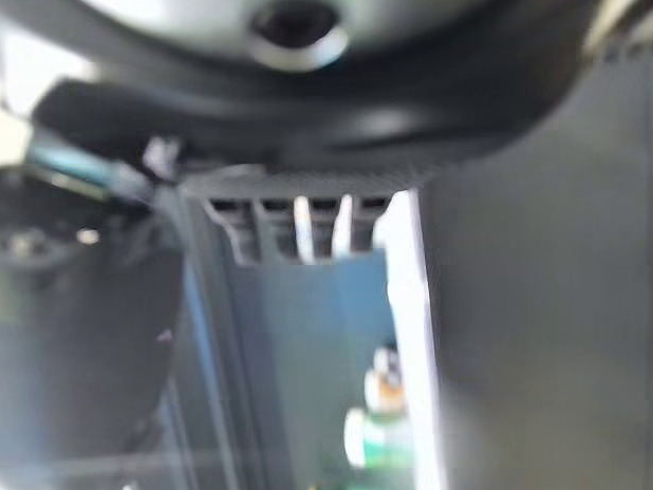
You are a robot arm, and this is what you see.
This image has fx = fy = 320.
In this picture, how far from the camera is the point at 23,486? (Unit: m) Digits only.
0.068
In this picture, how far from the camera is the point at 103,357? (Unit: m) Digits only.
0.071
In this picture, how far from the camera is the point at 443,23? (Unit: m) Digits only.
0.045
In this picture, how far from the camera is the point at 141,462? (Unit: m) Digits only.
0.086
In this picture, how far from the camera is the point at 104,316? (Unit: m) Digits only.
0.068
In this picture, how far from the camera is the point at 574,43? (Unit: m) Digits only.
0.050
Tell me the distance from the camera to the point at 166,322. (Unit: m) Digits only.
0.081
